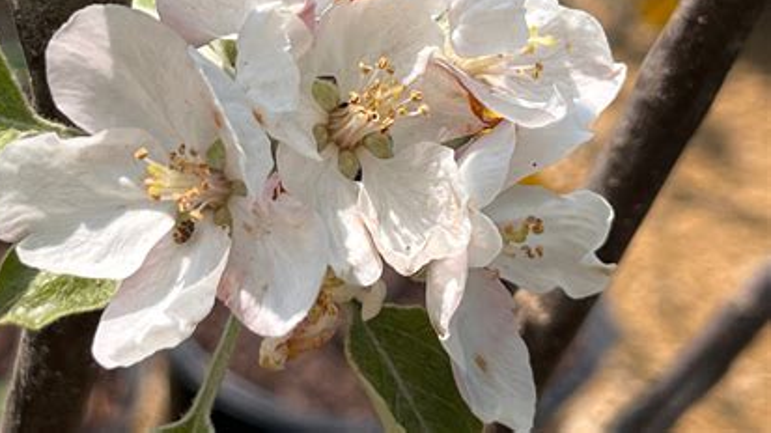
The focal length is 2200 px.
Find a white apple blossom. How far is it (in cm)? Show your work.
Pixel: (157, 189)
Endpoints: (49, 47), (269, 335)
Size in pixels = sqrt((269 - 49)^2 + (335 - 47)^2) = 362 px
Actual size: about 4.4 cm
Distance = focal length * actual size / size in pixels = 2200 * 4.4 / 362 = 26.7 cm
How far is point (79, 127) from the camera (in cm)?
27.9
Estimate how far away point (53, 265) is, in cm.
26.3
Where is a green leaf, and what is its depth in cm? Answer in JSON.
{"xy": [38, 295], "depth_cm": 26.9}
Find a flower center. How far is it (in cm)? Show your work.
Pixel: (364, 112)
Endpoints: (320, 150), (402, 83)
Size in pixels = sqrt((402 - 320)^2 + (150 - 83)^2) = 106 px
Actual size: about 1.4 cm
Distance = focal length * actual size / size in pixels = 2200 * 1.4 / 106 = 29.1 cm
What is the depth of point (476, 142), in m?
0.27
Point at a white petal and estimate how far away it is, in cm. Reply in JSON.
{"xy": [77, 204], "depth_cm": 27.0}
